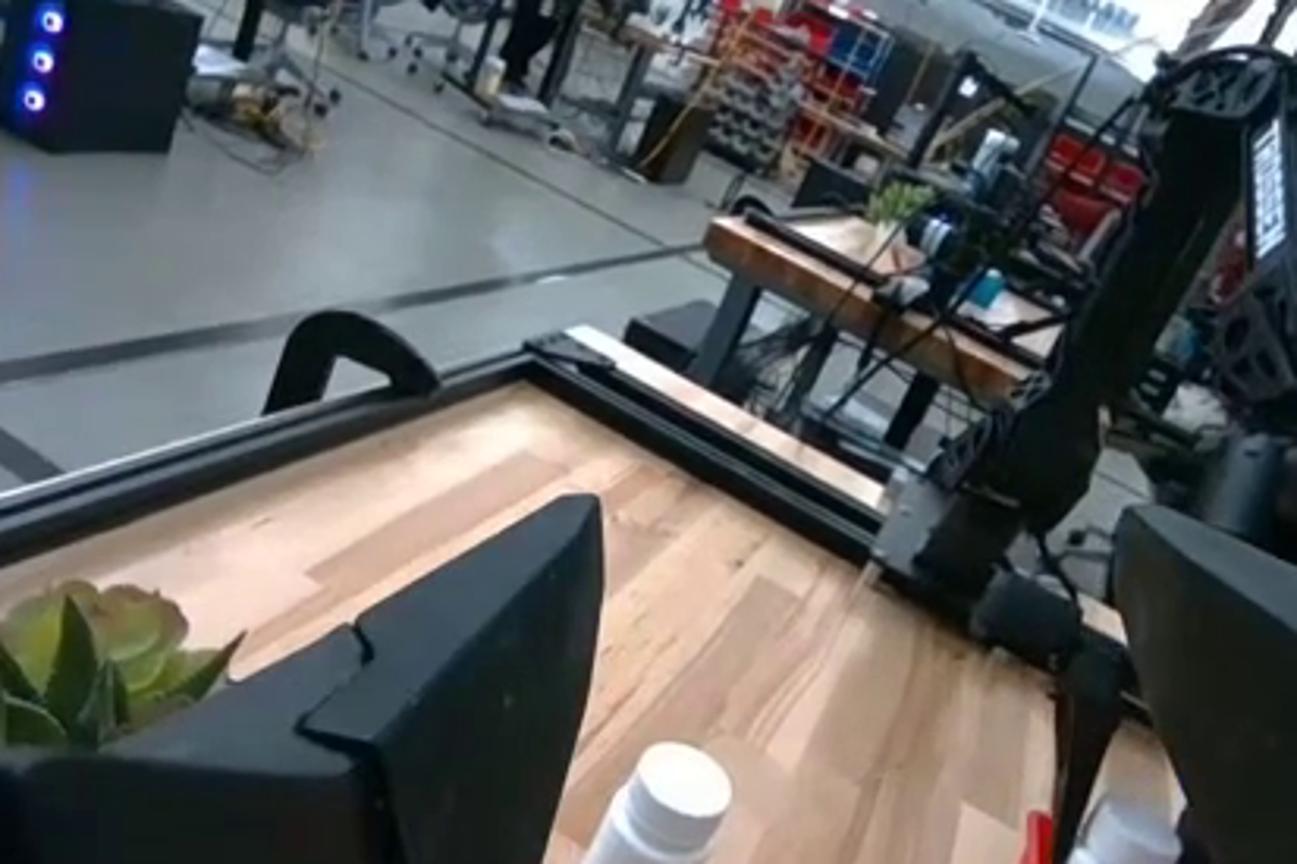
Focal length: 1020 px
Determine whether the white cap @ x=683, y=790 is narrower than 10 millimetres. Yes or no? Answer: No.
Checking: how far is the white cap @ x=683, y=790 from my camera right now, in millimetres? A rough figure will do. Answer: 358 millimetres.
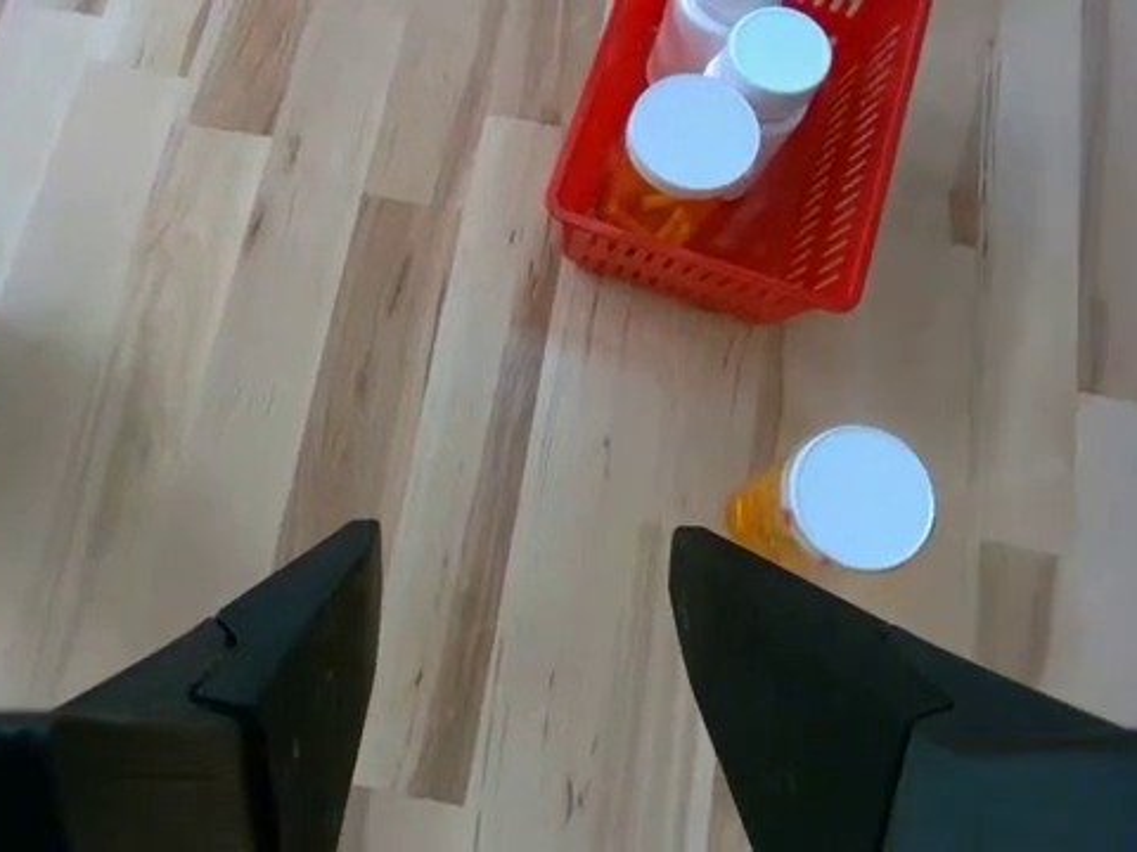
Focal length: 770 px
Determine whether the bottle @ x=685, y=164 is narrower than 64 millimetres. Yes or no? Answer: Yes.
Checking: how far is the bottle @ x=685, y=164 from my camera right now, in millimetres? A rough figure will do. Answer: 256 millimetres.
